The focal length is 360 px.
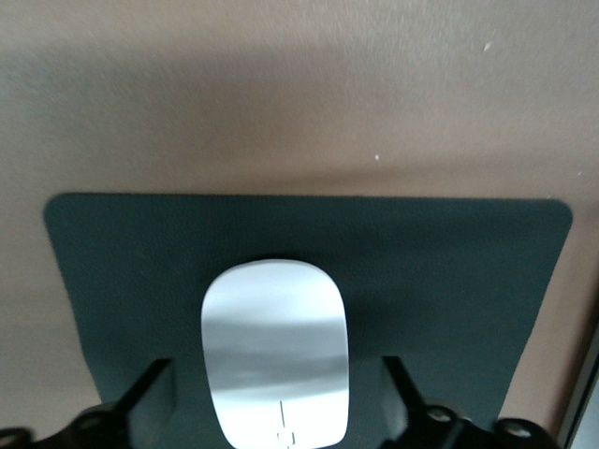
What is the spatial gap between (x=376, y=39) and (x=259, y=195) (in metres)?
0.067

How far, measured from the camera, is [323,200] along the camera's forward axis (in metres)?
0.141

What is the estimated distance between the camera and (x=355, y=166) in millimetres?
137

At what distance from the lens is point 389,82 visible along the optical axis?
4.89 inches

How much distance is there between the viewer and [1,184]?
13.4cm

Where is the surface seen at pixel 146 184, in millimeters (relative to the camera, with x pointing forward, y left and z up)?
(136, 59, 17)

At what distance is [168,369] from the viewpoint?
0.144m

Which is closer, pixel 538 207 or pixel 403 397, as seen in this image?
pixel 403 397

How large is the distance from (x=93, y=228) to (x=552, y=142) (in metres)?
0.180

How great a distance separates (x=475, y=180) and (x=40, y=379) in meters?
0.218

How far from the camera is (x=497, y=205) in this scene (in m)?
0.145

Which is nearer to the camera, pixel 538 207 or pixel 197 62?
pixel 197 62

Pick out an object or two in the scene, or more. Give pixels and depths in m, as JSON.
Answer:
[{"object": "white mouse", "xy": [274, 352], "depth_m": 0.147}]

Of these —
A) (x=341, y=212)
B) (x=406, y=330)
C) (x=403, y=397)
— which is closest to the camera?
(x=403, y=397)

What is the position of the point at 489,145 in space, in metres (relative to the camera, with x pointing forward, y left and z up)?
(0.135, -0.070, 0.031)

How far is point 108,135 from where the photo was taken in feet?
0.419

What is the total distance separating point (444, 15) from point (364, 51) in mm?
27

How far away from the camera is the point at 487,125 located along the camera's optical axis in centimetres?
13.2
